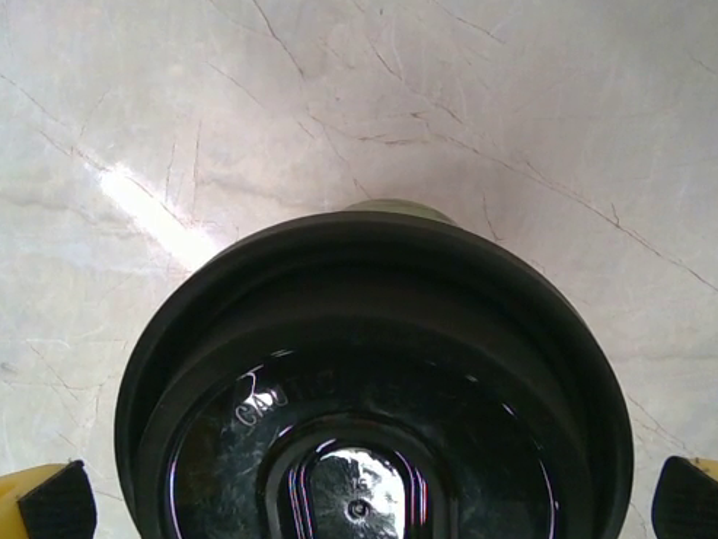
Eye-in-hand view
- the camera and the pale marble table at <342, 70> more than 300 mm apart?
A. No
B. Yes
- A. No
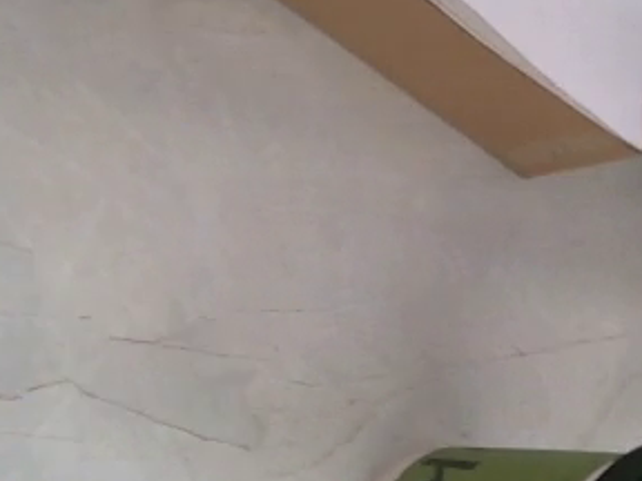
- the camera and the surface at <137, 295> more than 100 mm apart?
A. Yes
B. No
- A. Yes
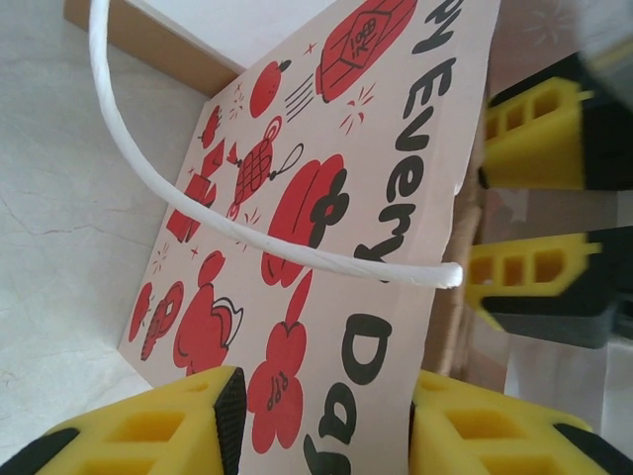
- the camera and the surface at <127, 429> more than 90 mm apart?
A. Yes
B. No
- B. No
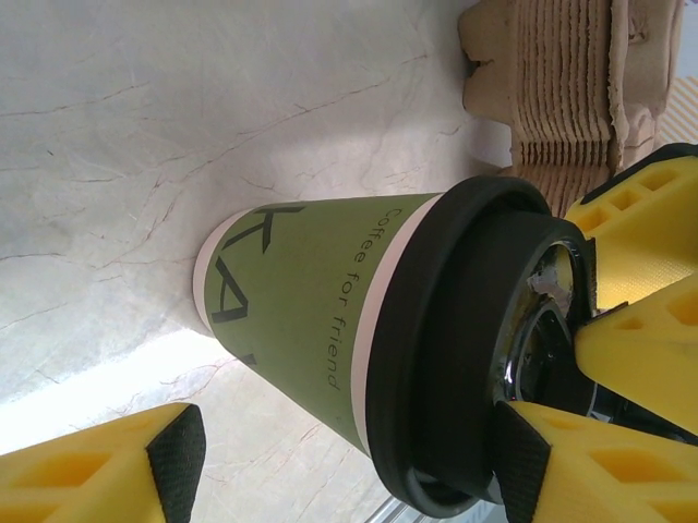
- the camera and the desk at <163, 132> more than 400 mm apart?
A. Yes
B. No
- B. No
